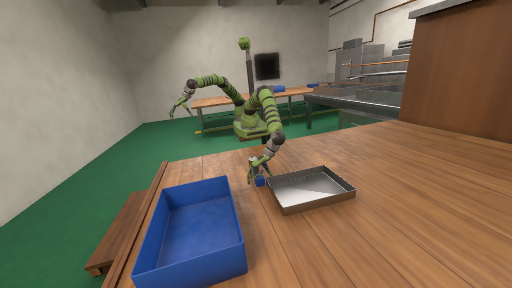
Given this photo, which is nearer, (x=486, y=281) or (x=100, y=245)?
(x=486, y=281)

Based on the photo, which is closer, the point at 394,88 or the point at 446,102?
the point at 446,102

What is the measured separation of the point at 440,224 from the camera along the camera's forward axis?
2.216 ft

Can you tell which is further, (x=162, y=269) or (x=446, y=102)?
(x=446, y=102)

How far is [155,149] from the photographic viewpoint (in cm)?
453.7

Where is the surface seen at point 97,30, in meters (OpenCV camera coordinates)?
(-4.806, -3.441, 5.575)

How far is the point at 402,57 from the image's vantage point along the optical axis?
15.467ft

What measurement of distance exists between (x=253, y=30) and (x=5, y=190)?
27.491ft

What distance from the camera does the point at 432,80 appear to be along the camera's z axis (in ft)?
5.062

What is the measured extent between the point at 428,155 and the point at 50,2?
6794 millimetres

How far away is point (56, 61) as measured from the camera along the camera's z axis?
374.1 centimetres

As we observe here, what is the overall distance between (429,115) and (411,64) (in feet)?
1.606

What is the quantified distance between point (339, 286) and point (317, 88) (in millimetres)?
4326

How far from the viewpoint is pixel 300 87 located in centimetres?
678.3

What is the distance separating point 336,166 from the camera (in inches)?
44.78

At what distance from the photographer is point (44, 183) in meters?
3.003

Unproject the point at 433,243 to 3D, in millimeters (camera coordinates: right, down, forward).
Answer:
(588, 330, 610)

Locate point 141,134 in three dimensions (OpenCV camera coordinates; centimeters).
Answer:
(-378.5, -31.4, 607.9)

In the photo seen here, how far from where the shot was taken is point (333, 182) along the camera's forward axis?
97.9cm

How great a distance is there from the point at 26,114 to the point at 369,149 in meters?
4.764

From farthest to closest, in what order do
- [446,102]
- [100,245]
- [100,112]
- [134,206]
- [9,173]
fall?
[100,112] > [9,173] > [134,206] > [100,245] > [446,102]

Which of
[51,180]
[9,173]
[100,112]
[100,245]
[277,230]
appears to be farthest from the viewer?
[100,112]

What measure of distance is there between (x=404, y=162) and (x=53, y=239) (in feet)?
11.172
